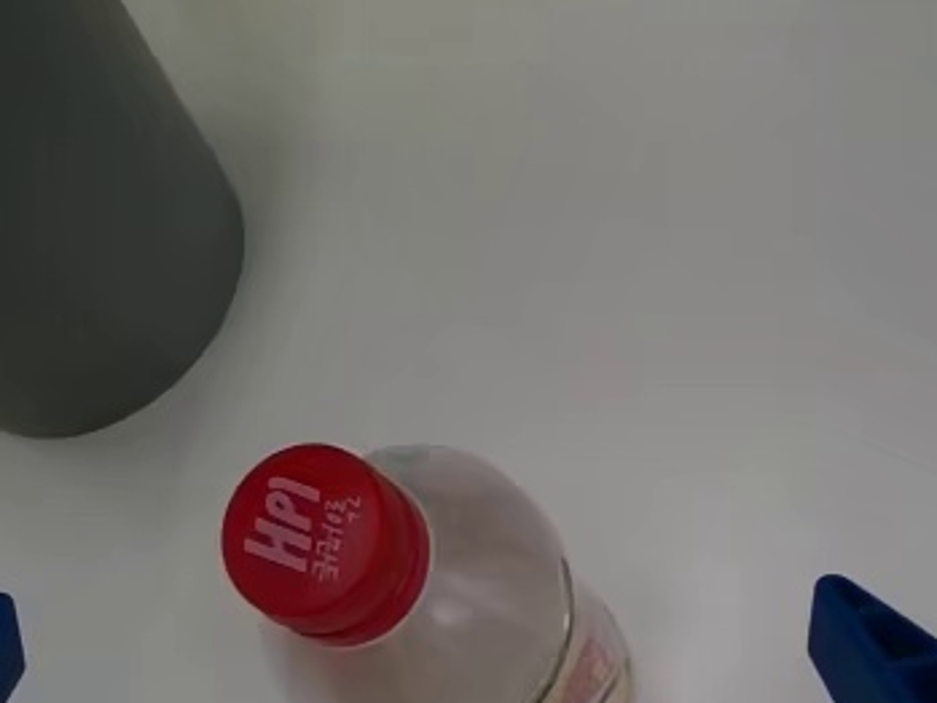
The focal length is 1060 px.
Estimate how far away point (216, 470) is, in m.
0.420
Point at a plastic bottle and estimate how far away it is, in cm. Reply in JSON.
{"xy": [401, 602], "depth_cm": 18.2}
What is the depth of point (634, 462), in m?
0.371
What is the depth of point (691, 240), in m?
0.398
